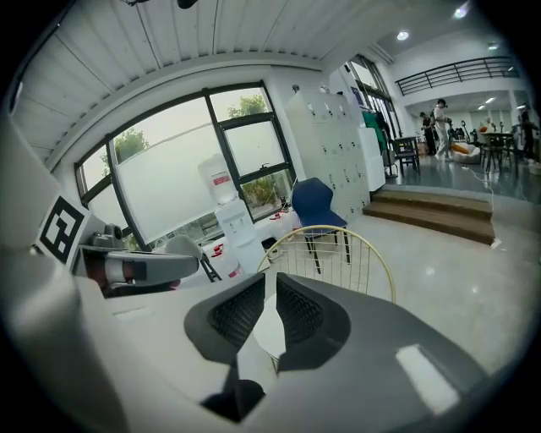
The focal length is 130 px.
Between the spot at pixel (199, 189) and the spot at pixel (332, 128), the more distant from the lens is the spot at pixel (199, 189).
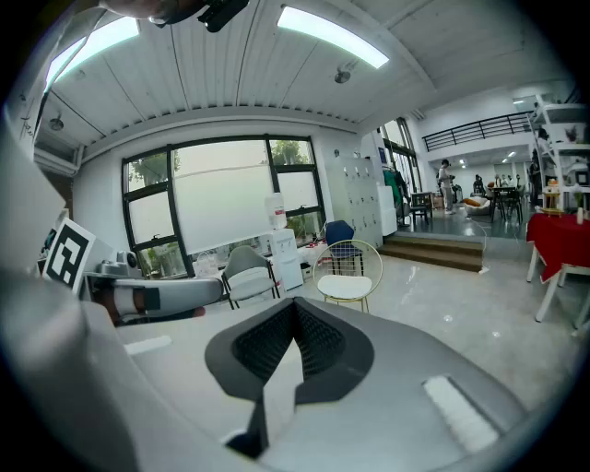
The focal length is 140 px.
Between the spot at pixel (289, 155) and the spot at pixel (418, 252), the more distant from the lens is the spot at pixel (289, 155).
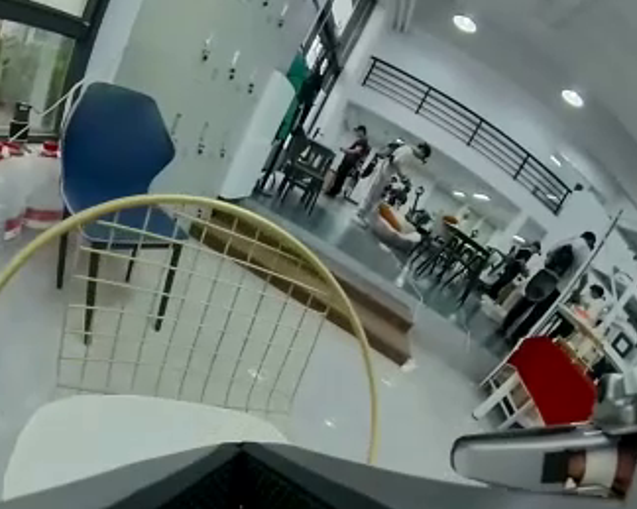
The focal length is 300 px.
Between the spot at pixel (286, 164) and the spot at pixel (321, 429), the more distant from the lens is the spot at pixel (286, 164).
